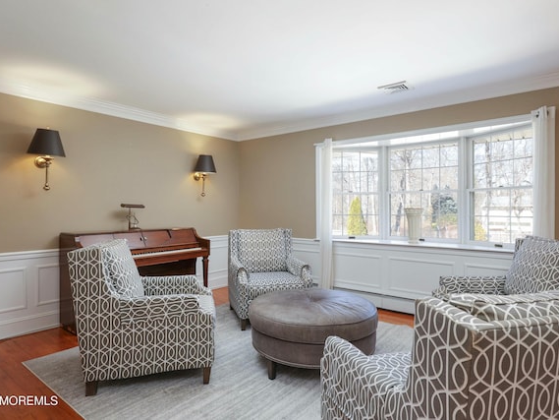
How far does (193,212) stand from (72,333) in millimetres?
2144

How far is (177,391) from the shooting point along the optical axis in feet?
7.32

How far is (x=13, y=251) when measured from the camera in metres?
3.23

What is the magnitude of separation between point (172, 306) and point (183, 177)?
2.84 meters

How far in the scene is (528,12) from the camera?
7.03 ft

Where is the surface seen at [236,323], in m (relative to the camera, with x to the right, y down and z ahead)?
(-0.46, 1.20, 3.54)

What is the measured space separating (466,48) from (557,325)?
2427mm

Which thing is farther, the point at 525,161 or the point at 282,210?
the point at 282,210

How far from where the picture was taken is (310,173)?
4.73 m

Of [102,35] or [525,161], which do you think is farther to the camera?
[525,161]

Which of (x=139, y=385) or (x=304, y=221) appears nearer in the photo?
(x=139, y=385)

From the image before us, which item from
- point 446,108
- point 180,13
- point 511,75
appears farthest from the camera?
point 446,108

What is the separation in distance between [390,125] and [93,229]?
12.2 feet

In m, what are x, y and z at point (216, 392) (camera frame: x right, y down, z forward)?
(-0.42, 1.22, 2.23)

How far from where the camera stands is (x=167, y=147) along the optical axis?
4572 millimetres

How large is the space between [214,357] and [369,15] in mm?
2684

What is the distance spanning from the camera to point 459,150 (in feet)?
13.6

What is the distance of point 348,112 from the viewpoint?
171 inches

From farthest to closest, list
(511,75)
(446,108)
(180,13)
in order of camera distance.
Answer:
(446,108), (511,75), (180,13)

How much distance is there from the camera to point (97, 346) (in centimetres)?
214

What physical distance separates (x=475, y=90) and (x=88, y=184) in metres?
4.33

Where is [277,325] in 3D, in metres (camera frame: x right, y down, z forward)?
(-0.02, 0.81, 2.35)

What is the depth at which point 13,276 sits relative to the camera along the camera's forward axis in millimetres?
3228
